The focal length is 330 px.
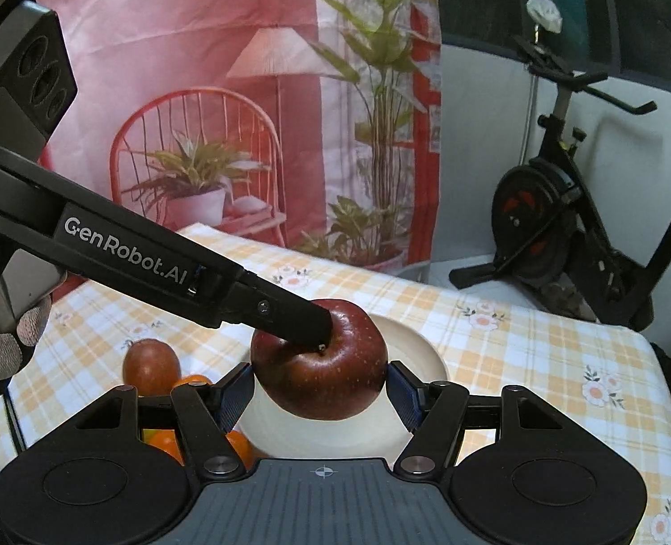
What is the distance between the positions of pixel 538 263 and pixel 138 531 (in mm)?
1378

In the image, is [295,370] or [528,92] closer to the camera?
[295,370]

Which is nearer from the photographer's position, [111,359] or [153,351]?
[153,351]

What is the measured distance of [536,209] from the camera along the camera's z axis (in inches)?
42.33

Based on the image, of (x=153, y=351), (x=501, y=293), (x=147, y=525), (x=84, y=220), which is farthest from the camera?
(x=501, y=293)

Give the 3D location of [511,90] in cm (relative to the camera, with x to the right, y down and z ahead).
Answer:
(80.0, -83.0, 119.5)

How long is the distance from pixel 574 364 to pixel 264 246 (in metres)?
0.528

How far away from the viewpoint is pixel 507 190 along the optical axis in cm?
122.7

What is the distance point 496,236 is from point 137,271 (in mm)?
1505

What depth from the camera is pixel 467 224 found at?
4.803 ft

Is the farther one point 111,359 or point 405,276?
point 405,276

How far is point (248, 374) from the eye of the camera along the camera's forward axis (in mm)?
124

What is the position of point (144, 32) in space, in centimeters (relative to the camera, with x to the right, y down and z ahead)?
(-39.5, -52.0, 48.4)

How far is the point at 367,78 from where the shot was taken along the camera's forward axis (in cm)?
75.9

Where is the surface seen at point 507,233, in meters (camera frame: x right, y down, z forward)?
(0.727, -0.171, 1.277)

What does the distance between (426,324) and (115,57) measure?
780mm

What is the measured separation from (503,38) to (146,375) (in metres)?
1.883

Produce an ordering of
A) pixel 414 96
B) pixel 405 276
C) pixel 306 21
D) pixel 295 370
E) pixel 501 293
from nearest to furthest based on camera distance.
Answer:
pixel 295 370, pixel 306 21, pixel 414 96, pixel 405 276, pixel 501 293

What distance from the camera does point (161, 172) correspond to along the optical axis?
65.5 cm

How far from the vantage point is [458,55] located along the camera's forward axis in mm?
1083

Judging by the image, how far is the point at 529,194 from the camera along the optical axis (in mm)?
1100

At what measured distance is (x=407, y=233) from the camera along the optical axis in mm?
1030

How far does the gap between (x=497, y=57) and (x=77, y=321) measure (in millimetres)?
1670
